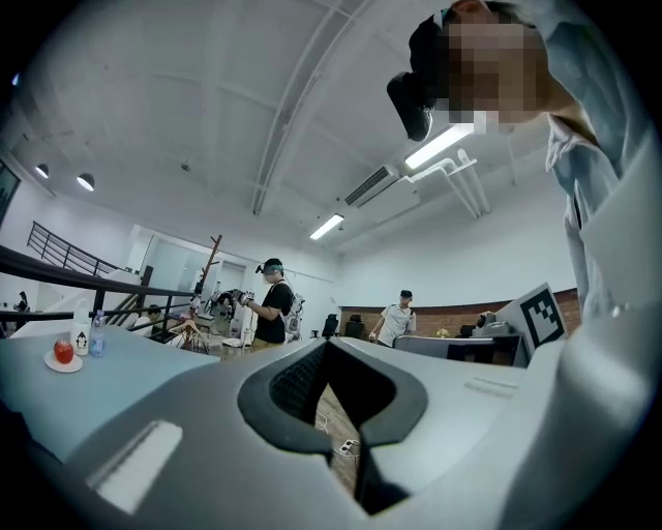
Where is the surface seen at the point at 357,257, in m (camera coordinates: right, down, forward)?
(0.942, -0.105, 4.568)

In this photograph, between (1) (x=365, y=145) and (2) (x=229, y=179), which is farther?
(2) (x=229, y=179)

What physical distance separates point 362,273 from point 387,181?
107.12 inches

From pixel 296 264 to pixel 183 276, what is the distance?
12.181 feet

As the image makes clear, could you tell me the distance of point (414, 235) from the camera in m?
3.125

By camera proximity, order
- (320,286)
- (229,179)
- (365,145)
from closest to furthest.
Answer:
(365,145), (229,179), (320,286)

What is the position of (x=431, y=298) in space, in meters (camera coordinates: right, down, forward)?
(1.919, 0.686, 2.464)

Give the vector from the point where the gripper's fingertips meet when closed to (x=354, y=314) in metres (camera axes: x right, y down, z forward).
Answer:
(0.768, 1.399, 3.957)

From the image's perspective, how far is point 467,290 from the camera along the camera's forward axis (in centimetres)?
197.3

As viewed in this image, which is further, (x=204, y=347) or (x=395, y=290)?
(x=395, y=290)

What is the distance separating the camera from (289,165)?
248.0 centimetres

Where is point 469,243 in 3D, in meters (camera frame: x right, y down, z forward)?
(2.438, -0.288, 2.099)

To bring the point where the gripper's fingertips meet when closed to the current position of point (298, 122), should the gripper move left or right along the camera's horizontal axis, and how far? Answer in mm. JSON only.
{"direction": "left", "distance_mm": 374}

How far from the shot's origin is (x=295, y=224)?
4530 millimetres

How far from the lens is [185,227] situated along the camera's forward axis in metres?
3.020

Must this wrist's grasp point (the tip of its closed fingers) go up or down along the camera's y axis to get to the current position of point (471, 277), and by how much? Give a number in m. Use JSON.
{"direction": "down", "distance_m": 0.223}

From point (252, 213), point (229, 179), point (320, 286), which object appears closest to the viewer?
point (229, 179)

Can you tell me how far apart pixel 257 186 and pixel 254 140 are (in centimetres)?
103.3

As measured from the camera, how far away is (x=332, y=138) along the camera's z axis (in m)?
1.948

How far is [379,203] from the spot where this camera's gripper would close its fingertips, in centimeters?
245.8

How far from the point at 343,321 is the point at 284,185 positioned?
3846 mm

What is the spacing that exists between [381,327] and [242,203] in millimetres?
4399

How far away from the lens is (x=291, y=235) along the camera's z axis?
448.1 cm

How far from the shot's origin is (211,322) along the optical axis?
1.811 meters

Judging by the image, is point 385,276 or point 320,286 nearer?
point 385,276

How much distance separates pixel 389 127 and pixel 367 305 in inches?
141.36

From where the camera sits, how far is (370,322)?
3498mm
